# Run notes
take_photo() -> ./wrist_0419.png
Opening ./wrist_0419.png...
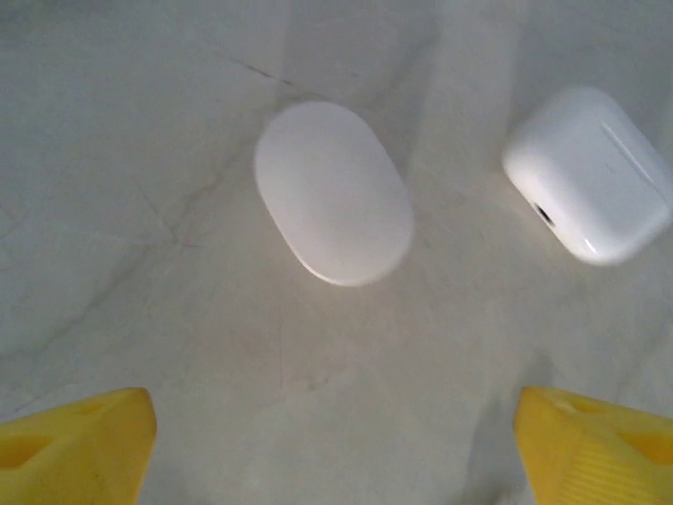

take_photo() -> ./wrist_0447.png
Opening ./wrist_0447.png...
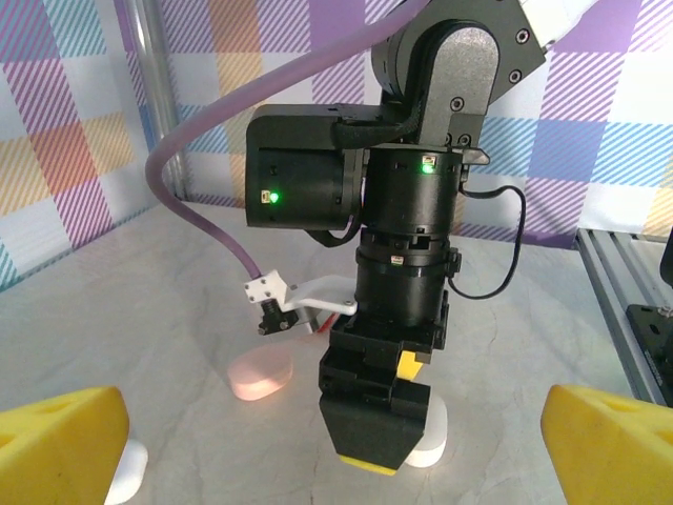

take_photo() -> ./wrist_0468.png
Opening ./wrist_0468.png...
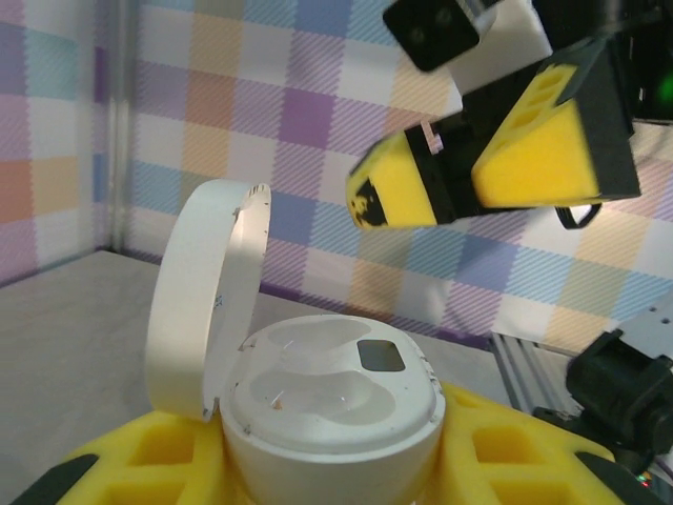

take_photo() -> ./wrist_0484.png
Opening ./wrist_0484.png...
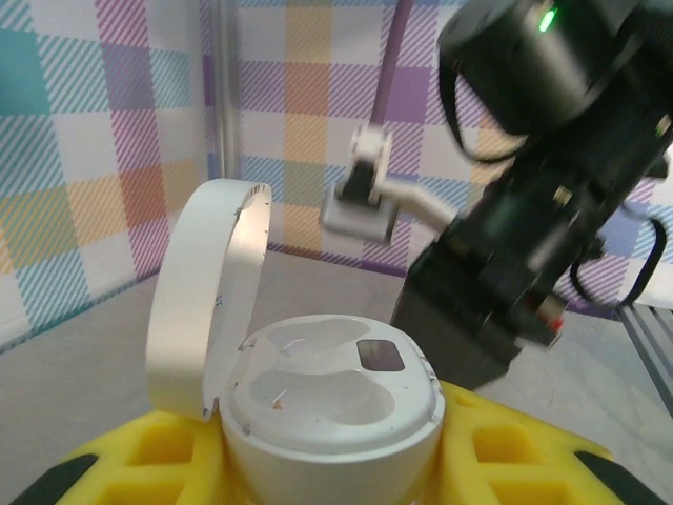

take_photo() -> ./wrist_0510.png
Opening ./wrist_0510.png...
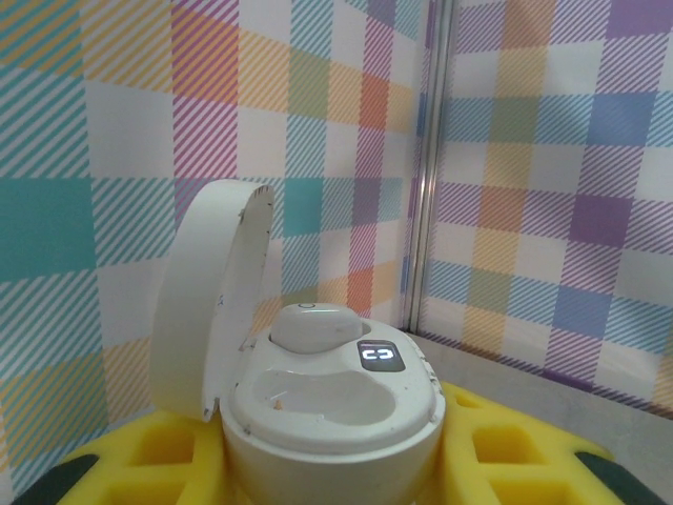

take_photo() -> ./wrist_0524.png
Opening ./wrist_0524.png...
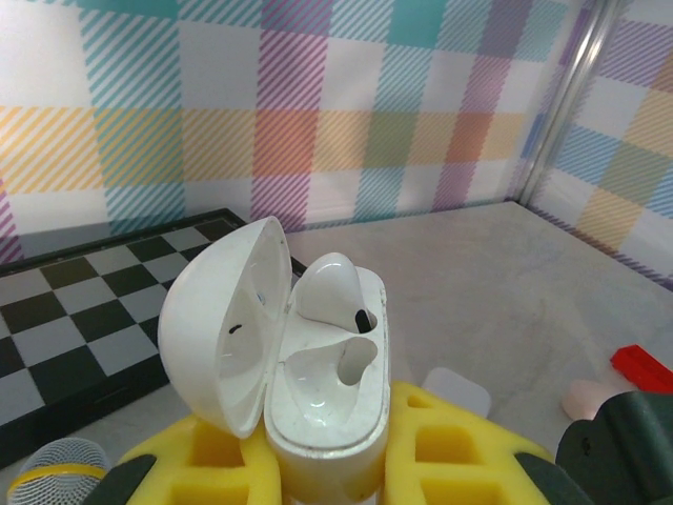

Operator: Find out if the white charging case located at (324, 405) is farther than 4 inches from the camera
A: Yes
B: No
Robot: B
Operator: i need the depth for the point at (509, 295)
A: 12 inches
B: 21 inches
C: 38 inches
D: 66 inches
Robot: B
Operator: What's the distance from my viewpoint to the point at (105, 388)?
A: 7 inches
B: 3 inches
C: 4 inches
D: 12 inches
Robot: D
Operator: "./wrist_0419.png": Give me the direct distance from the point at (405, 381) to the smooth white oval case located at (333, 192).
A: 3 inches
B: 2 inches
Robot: A
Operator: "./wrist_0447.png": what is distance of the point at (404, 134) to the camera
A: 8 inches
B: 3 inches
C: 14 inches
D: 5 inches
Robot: A
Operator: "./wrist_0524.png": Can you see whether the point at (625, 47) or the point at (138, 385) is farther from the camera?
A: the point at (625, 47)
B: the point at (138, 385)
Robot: A
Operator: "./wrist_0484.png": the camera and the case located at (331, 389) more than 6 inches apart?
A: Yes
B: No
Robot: B
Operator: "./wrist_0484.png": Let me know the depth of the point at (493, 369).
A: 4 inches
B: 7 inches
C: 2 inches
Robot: B
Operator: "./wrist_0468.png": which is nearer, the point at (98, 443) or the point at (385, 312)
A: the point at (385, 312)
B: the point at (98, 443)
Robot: B
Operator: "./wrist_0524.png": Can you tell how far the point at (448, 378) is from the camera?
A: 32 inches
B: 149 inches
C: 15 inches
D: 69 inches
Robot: C
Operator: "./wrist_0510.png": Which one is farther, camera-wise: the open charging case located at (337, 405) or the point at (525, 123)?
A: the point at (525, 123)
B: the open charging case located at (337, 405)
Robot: A
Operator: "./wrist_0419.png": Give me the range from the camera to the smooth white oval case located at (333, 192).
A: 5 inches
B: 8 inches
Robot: A
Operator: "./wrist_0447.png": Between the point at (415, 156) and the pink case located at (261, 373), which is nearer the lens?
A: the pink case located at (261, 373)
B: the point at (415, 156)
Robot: B
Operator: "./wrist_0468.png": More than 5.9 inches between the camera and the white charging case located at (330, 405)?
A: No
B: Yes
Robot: A
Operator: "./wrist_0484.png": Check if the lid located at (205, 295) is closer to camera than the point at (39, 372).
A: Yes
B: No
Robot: A
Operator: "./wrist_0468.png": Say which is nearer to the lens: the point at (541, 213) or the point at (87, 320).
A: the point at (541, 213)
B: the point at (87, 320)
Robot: B
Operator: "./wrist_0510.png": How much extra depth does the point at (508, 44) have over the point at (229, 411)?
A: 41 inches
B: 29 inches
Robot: B
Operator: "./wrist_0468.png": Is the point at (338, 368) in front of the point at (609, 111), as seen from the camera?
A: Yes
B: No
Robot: A
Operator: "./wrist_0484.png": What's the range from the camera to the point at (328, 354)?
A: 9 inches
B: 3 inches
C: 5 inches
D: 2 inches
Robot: B
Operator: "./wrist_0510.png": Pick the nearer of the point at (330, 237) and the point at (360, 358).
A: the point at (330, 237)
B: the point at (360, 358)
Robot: B
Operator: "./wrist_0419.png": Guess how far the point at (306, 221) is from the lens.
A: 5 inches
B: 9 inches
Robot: A
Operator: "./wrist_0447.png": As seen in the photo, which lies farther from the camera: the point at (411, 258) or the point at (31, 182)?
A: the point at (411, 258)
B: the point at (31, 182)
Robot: B
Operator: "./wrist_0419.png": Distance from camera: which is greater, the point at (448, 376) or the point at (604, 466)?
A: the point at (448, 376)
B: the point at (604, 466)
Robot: A
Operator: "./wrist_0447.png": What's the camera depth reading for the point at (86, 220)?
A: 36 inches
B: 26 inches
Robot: B
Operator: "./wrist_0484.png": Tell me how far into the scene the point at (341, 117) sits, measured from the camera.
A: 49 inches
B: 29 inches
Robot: B
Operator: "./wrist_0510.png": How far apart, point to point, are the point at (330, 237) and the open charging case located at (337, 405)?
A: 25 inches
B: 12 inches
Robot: A
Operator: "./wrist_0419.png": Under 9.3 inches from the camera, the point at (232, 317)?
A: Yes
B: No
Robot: A
